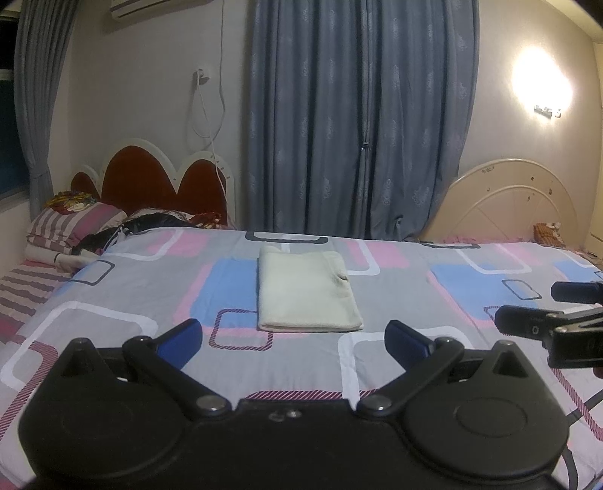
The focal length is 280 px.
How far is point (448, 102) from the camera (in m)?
1.303
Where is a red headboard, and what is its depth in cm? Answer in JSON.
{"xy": [151, 181], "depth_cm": 162.0}
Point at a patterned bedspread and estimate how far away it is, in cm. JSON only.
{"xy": [396, 302], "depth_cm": 55.0}
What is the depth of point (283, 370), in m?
0.384
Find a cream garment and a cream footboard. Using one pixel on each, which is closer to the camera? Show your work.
Cream garment: at (305, 292), depth ~ 53.2 cm
Cream footboard: at (516, 204), depth ~ 156.2 cm
Comparison: 53.2 < 156.2
Answer: cream garment
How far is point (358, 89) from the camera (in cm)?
139.1
